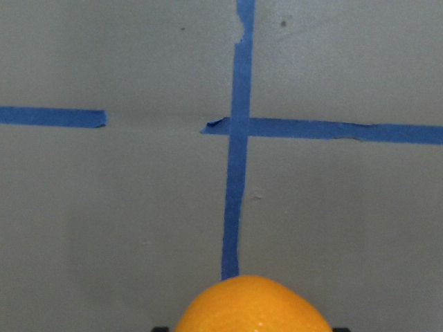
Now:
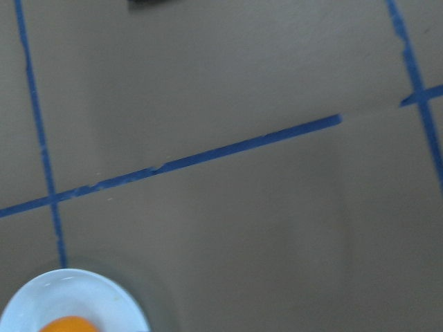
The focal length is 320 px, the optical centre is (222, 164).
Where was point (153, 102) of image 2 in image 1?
out of view
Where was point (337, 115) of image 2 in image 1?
[103, 113]
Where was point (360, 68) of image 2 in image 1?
[168, 45]
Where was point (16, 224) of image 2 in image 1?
out of view
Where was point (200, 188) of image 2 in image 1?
out of view
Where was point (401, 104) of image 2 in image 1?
[207, 129]
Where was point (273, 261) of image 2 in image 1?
out of view
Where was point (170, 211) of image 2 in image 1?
out of view
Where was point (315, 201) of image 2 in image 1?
[18, 248]
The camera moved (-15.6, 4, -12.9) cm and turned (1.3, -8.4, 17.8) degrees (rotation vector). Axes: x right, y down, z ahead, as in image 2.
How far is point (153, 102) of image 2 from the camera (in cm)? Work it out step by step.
Match in image 1: out of view, so can't triangulate
Depth ≈ 35.2 cm
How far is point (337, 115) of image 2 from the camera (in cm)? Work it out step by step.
Match in image 1: (103, 113)
Lens distortion: small
With the camera's turn undone = (103, 113) rotated by (-1.3, 8.4, -17.8) degrees = (145, 152)
Parallax in x = 145 - 337 = -192 px
Pixels from centre = 145 - 222 = -77 px
Depth = (focal length × move right - pixels from centre × move ahead) / parallax = (320 × (-15.6) - (-77) × (-12.9)) / (-192) = (-4992 - 993.3) / (-192) = -5985.3 / (-192) = 31.2 cm
